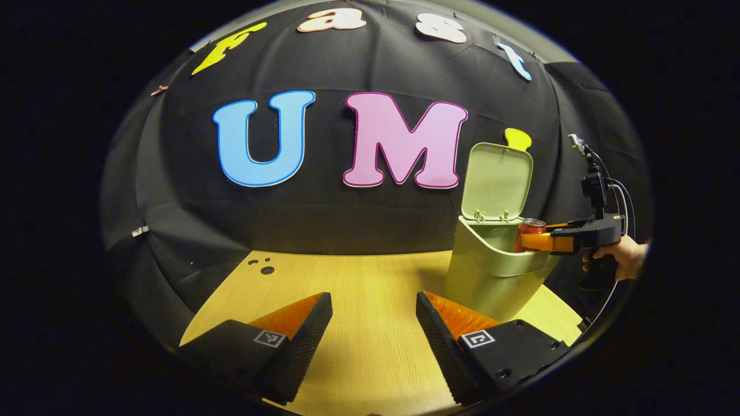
[request] What is the distance between the camera and the spot at 432,326, in mm? Format: JSON
[reply] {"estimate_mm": 96}
[request] Please tell me the depth of the spot at 277,284 as seen from the camera. I need it in mm. Format: JSON
[reply] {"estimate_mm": 503}
[request] Which is closer: the spot at 427,266, the spot at 467,221? Format: JSON
[reply] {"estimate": "spot at 467,221"}
[request] Which is farther out, the spot at 365,333 or the spot at 395,269? Format: JSON
[reply] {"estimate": "spot at 395,269"}
[request] What depth would a depth sensor at the camera report for the spot at 288,120, in mm? Format: JSON
[reply] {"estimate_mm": 381}
[request] Report the point-to-point distance between the spot at 288,120 and the spot at 467,221. I need it in mm. Format: JSON
[reply] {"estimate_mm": 518}
[request] If I drew a straight line from the spot at 365,333 to the spot at 427,266, how long would it be, in mm? Format: JSON
[reply] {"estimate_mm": 360}
